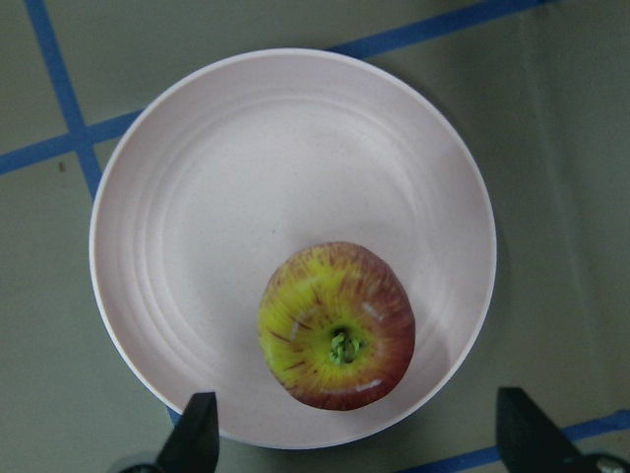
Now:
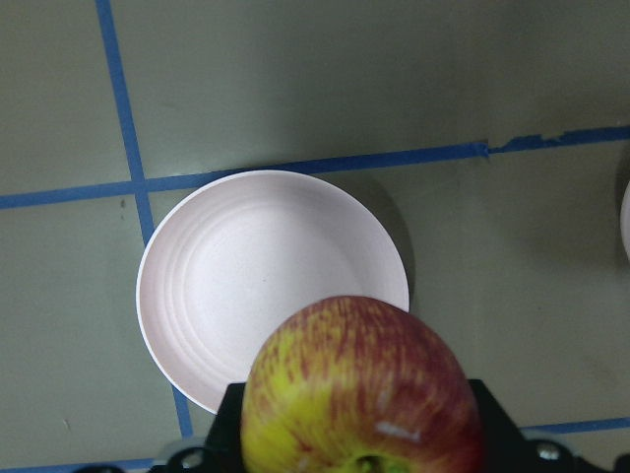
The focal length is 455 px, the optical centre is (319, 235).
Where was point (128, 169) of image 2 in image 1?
[62, 118]
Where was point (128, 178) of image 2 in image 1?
[64, 131]
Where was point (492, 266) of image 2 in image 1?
[594, 162]
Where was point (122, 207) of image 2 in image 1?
[62, 172]
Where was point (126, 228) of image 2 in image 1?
[72, 200]
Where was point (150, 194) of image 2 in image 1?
[96, 146]
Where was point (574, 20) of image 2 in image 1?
out of view
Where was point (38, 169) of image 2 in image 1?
out of view
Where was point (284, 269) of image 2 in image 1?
[296, 218]
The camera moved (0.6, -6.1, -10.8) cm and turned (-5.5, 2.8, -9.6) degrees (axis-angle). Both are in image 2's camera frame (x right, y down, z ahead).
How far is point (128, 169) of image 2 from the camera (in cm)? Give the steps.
Match in image 1: (62, 118)
Lens distortion: small
Without the rotation = (62, 118) rotated by (5.5, -2.8, 9.6) degrees = (51, 20)
Shift in y = 20 − 169 = -149 px
Pixels from centre = 20 − 235 = -215 px
Depth = (focal length × move down − pixels from centre × move ahead) / shift = (455 × (-6.1) − (-215) × (-10.8)) / (-149) = (-2775.5 − 2322) / (-149) = -5097.5 / (-149) = 34.2 cm
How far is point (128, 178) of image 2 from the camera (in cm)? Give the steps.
Match in image 1: (64, 131)
Lens distortion: small
Without the rotation = (64, 131) rotated by (5.5, -2.8, 9.6) degrees = (51, 34)
Shift in y = 34 − 178 = -144 px
Pixels from centre = 34 − 235 = -201 px
Depth = (focal length × move down − pixels from centre × move ahead) / shift = (455 × (-6.1) − (-201) × (-10.8)) / (-144) = (-2775.5 − 2170.8) / (-144) = -4946.3 / (-144) = 34.3 cm
